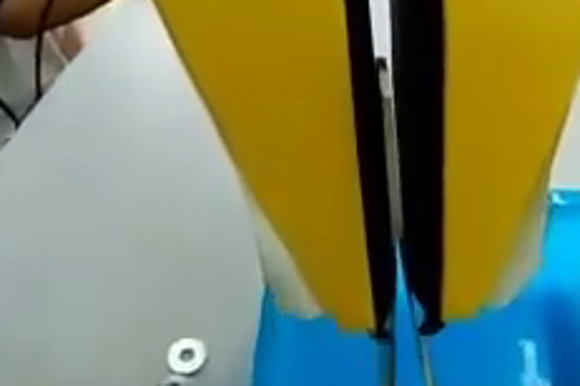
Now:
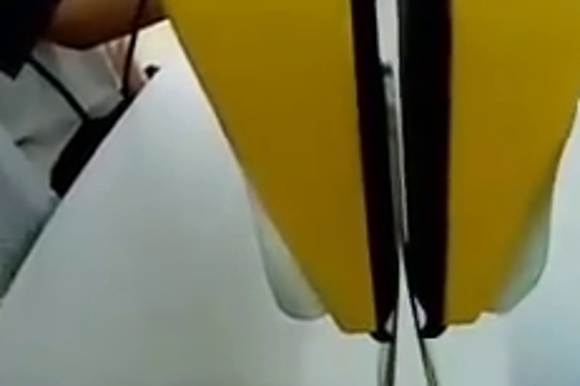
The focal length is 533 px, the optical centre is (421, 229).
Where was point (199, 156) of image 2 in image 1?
[81, 140]
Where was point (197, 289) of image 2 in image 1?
[57, 242]
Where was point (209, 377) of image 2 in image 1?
[53, 304]
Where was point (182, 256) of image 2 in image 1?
[52, 219]
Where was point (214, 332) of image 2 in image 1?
[62, 272]
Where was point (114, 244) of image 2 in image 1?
[11, 211]
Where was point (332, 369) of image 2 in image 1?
[128, 299]
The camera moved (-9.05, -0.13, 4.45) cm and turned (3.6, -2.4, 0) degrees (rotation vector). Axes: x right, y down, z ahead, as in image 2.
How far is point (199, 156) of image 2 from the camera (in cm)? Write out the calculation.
In image 1: (81, 140)
Lens distortion: too large to triangulate
Depth ~ 25.1 cm
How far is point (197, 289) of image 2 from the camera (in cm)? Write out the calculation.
In image 1: (57, 242)
Lens distortion: too large to triangulate
Depth ~ 18.7 cm
